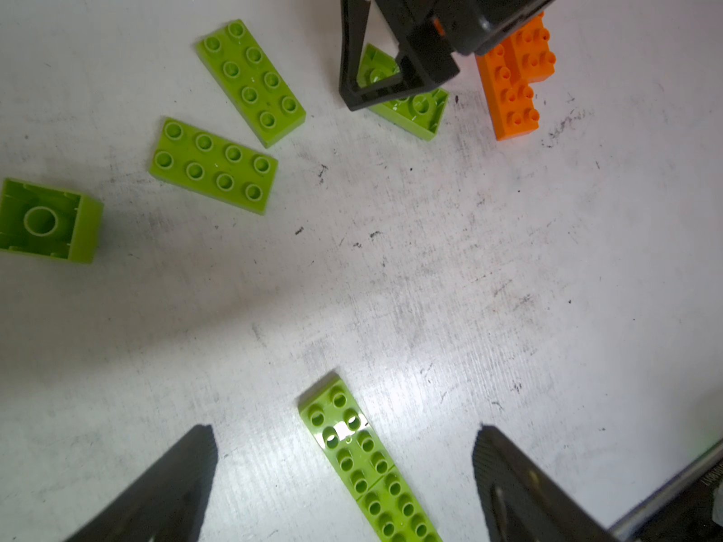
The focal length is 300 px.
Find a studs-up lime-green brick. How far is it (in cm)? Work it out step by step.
Pixel: (231, 53)
Opposite edges: (229, 97), (273, 66)
Size in pixels = sqrt((273 - 229)**2 + (97 - 66)**2) = 54 px
Actual size ~ 3.2 cm
Distance = focal length * actual size / size in pixels = 300 * 3.2 / 54 = 17.8 cm
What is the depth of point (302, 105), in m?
0.194
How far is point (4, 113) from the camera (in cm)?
15.5
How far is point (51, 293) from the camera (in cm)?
15.7
